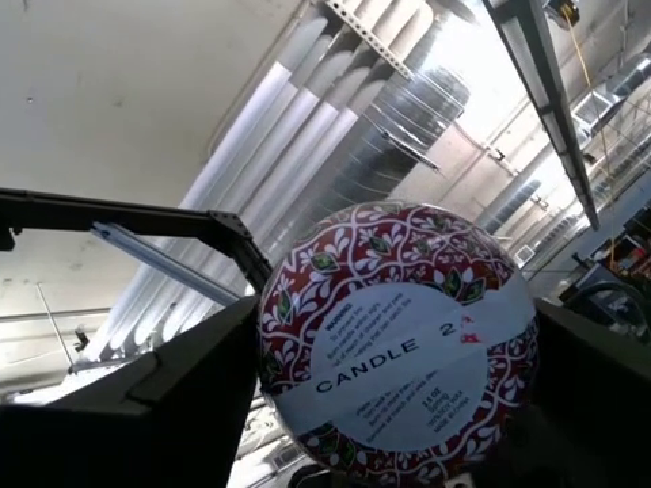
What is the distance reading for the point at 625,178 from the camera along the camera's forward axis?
5.07 metres

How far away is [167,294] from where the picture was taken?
233.0cm

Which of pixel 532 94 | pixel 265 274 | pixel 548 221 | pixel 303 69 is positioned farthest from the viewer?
pixel 548 221

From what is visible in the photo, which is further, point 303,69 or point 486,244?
point 303,69

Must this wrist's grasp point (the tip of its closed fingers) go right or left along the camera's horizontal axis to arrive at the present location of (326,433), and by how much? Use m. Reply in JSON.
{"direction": "left", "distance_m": 0.018}

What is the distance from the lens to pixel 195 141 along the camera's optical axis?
90.95 inches

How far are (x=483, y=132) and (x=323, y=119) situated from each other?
2.12m

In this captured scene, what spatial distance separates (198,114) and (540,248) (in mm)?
4413

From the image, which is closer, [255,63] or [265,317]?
[265,317]

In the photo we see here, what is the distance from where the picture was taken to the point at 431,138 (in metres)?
2.60

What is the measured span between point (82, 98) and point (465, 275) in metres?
2.11

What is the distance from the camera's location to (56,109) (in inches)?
71.30

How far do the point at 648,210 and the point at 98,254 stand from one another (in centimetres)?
597.3

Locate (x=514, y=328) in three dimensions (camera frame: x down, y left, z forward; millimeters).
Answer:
(17, -38, 85)

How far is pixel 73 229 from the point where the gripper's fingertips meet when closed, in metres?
0.54

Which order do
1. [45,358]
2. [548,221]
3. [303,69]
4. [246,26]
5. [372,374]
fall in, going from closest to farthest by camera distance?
1. [372,374]
2. [303,69]
3. [246,26]
4. [45,358]
5. [548,221]

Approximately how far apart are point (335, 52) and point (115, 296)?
7.119 feet

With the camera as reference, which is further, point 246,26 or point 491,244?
point 246,26

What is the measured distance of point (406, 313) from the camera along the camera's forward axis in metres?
0.09

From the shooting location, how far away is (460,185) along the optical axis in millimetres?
4022

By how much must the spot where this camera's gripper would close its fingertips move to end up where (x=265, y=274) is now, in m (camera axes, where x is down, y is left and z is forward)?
(0.028, 0.107, 0.563)

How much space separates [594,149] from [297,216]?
3.99m

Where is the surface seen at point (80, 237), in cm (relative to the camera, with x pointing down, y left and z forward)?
(-3.3, 131.3, 245.2)

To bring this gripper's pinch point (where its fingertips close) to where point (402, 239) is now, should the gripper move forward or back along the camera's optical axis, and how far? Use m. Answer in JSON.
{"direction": "back", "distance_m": 0.020}

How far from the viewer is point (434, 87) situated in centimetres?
228.0

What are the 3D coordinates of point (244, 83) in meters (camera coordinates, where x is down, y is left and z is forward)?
(-0.798, 0.396, 2.206)

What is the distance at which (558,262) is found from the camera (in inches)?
205.91
